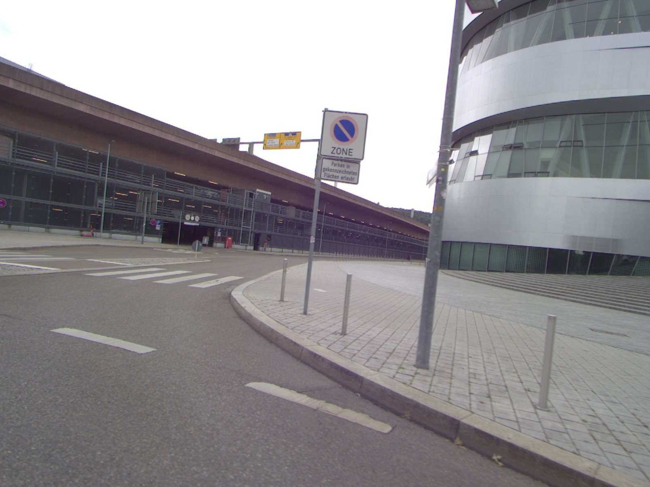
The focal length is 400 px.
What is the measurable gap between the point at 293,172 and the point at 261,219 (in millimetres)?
10393

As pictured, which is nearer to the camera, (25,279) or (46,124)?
(25,279)

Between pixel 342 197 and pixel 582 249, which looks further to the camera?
pixel 342 197

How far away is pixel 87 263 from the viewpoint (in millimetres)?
14568

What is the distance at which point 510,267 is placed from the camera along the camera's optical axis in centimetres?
4666

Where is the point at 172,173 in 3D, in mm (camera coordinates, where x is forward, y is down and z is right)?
(47574, -7853, -17798)

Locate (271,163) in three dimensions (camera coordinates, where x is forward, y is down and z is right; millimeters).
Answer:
(55976, -10659, -7379)

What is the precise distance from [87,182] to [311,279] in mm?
27895

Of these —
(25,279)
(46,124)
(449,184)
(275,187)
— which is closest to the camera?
(449,184)

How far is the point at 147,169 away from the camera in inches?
1846

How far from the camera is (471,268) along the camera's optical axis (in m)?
50.4

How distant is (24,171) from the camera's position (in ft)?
102

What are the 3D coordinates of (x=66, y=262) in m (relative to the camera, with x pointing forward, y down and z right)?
(14.04, 0.65, -8.83)

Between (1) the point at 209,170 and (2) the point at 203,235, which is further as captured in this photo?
(2) the point at 203,235

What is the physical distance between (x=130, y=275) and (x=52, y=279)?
95.9 inches

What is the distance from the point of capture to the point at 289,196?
6701 centimetres

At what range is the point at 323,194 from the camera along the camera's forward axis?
70.2m

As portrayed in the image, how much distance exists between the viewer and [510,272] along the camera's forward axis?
1835 inches

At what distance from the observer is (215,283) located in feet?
40.7

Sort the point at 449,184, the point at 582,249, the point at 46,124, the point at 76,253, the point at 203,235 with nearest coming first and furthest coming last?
the point at 449,184, the point at 76,253, the point at 46,124, the point at 582,249, the point at 203,235

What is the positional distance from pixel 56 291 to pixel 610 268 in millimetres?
49226

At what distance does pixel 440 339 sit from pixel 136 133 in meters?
41.8

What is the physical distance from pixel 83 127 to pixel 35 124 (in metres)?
4.25
